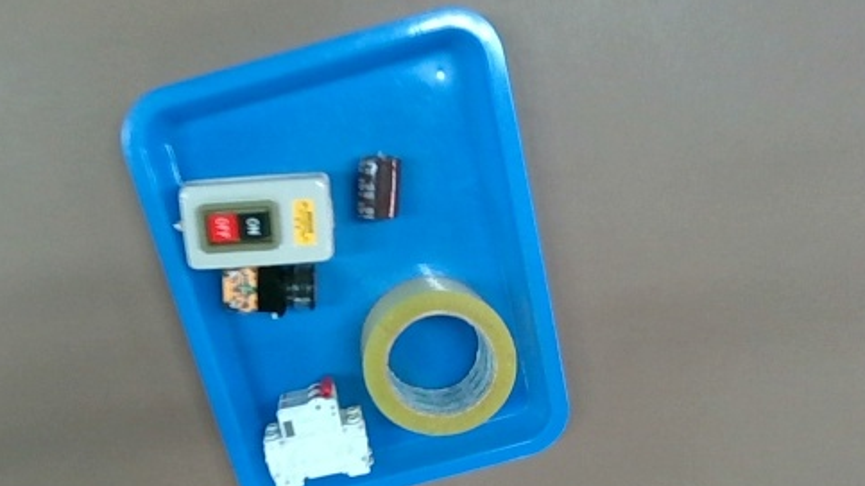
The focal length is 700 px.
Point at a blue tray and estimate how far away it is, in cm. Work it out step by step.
Position in the image: (462, 140)
Edges: (299, 49), (417, 482)
Apparent span = √((417 - 299)² + (482 - 49)²) = 449 px
Real span ≈ 32.8 cm
Distance from the camera = focal length × real span / apparent span = 700 × 32.8 / 449 = 51.1 cm
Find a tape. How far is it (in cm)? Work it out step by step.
Position in the image: (436, 418)
Edges: (362, 355), (516, 355)
Apparent span = 516 - 362 = 154 px
Real span ≈ 11.1 cm
Distance from the camera = focal length × real span / apparent span = 700 × 11.1 / 154 = 50.5 cm
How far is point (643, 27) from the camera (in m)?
0.480
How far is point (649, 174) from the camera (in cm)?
51.1
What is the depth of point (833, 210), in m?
0.523
